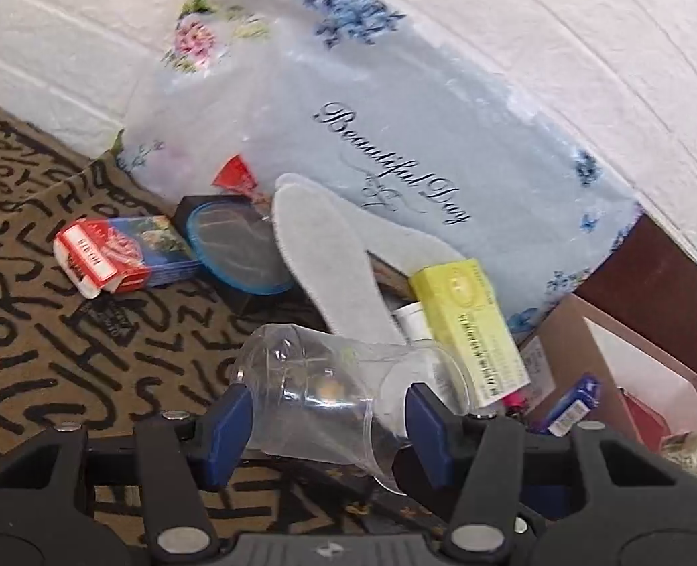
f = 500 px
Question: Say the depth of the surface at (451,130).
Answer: 42.1 cm.

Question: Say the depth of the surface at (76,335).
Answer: 27.0 cm.

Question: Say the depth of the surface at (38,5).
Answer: 36.0 cm.

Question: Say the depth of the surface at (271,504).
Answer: 26.2 cm.

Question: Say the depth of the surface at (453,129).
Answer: 42.1 cm.

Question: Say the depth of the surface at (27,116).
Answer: 41.8 cm.

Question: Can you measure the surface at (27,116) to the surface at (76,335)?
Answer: 30.4 cm.

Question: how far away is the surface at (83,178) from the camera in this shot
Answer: 36.6 cm.

